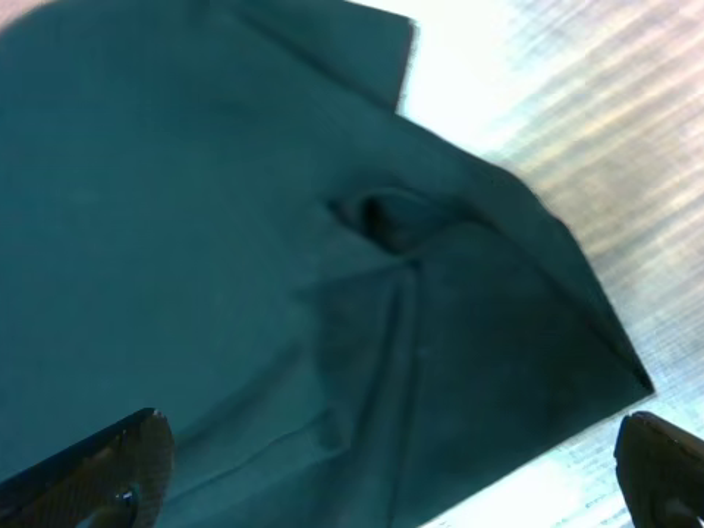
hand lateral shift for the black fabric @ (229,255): 7.4cm to the left
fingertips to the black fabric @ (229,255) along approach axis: 12.2cm
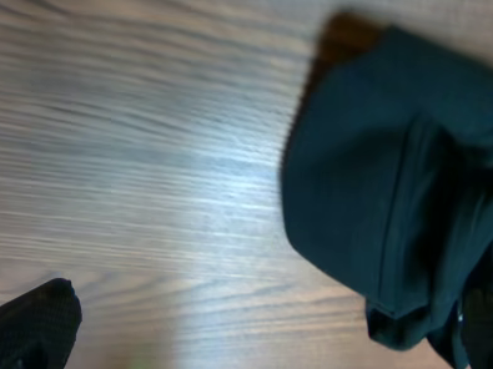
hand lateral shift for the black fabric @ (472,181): 9.1cm to the right
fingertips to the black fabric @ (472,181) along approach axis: 8.9cm
